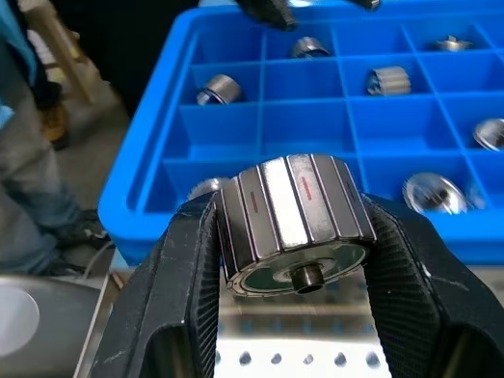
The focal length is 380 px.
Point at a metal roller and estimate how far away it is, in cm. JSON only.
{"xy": [293, 221], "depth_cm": 7.9}
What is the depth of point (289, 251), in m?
0.076
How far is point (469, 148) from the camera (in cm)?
23.0
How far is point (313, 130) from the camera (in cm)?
24.8
